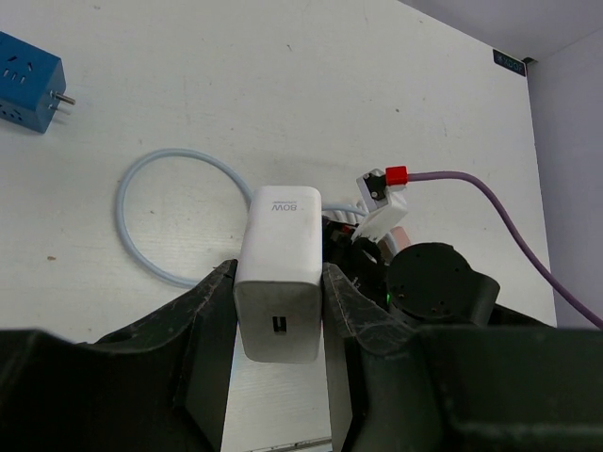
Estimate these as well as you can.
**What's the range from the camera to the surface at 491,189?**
69.5 cm

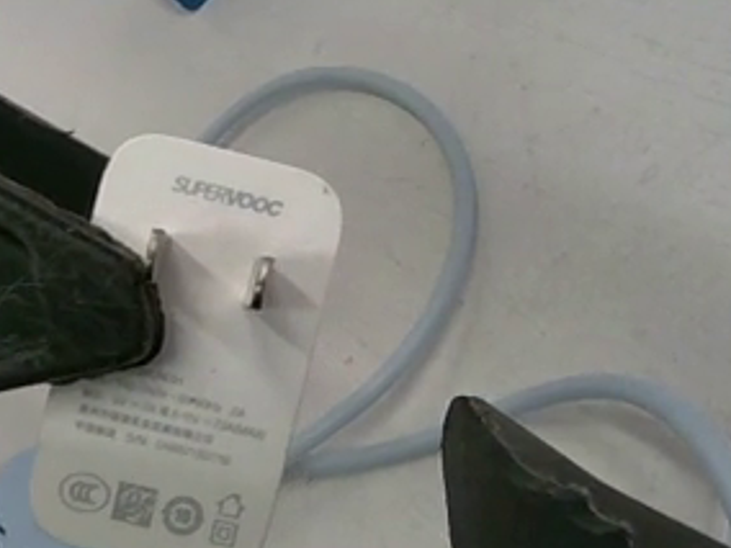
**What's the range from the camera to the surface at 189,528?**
12.5 cm

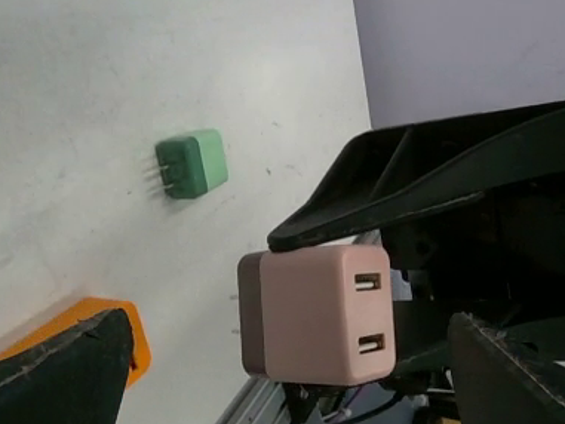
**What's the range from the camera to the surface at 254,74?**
51.7 cm

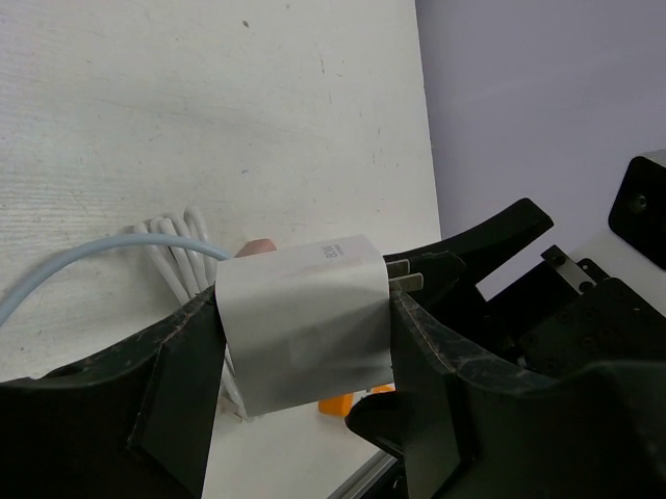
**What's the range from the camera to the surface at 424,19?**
72.1 cm

